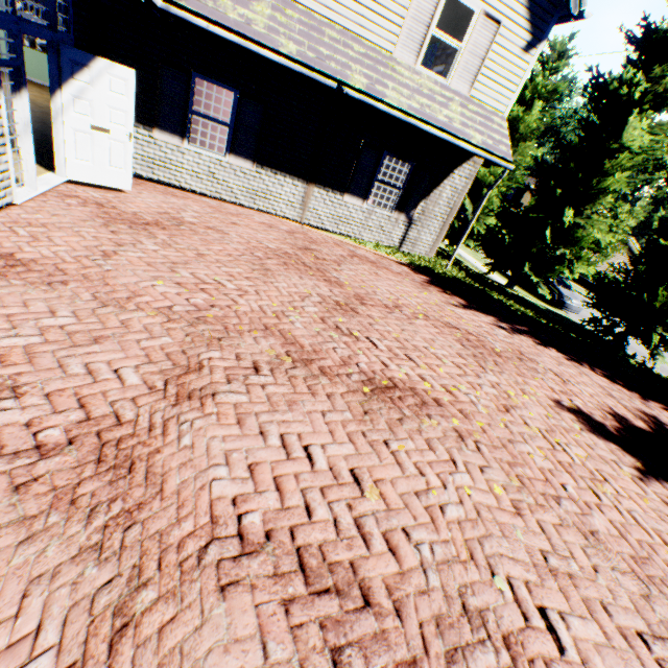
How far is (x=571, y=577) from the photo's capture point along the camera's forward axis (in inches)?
109

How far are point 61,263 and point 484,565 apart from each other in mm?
5761

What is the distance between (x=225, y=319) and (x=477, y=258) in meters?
23.1

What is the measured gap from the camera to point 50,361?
120 inches

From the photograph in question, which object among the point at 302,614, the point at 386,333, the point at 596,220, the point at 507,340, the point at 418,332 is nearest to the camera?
the point at 302,614

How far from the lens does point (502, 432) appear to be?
13.6 feet

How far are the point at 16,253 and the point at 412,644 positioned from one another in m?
5.84

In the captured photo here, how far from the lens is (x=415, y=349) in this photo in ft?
17.4

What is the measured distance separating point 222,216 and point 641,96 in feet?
52.5

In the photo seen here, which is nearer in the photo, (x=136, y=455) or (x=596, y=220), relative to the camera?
(x=136, y=455)

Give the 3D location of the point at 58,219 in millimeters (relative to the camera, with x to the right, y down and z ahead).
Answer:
(-4436, -1843, 5387)

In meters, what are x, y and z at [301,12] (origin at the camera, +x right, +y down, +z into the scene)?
(-0.72, -7.00, 7.27)

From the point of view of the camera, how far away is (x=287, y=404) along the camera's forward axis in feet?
11.3

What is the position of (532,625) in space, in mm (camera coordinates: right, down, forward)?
(1389, 2039, 2334)

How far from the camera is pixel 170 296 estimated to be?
14.8 ft

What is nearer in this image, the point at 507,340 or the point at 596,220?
the point at 507,340

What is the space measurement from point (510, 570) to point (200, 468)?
255cm

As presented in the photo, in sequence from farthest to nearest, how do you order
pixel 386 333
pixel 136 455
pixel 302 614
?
pixel 386 333
pixel 136 455
pixel 302 614

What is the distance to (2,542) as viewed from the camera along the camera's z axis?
190 cm

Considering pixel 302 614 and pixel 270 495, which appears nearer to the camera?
pixel 302 614

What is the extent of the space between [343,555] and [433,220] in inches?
415

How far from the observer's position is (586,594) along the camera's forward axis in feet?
8.80

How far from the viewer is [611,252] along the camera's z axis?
35312 mm
